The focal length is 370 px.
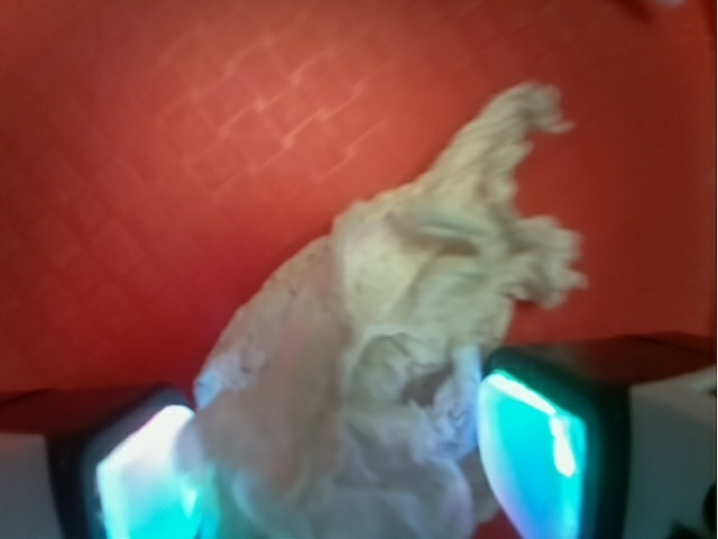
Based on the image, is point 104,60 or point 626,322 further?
point 626,322

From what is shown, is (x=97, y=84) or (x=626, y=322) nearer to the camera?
(x=97, y=84)

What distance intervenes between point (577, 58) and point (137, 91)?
89mm

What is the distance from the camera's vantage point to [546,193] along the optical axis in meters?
0.08

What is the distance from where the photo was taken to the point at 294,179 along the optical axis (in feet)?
0.23

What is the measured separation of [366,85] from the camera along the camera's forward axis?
0.226 feet

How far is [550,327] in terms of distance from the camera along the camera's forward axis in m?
0.08

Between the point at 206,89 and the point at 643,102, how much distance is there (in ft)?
0.31

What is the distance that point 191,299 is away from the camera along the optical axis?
6.9 cm

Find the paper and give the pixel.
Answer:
(383,336)

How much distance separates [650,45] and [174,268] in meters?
0.12

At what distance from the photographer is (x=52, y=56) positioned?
2.37 inches

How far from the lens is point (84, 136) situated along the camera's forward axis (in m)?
0.06

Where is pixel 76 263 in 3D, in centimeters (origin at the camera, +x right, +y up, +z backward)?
(-4.9, 0.2, -6.5)

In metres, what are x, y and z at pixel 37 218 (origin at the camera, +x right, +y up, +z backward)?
(-0.055, 0.010, -0.063)

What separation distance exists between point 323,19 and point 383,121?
0.071 feet

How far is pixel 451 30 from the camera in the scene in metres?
0.07
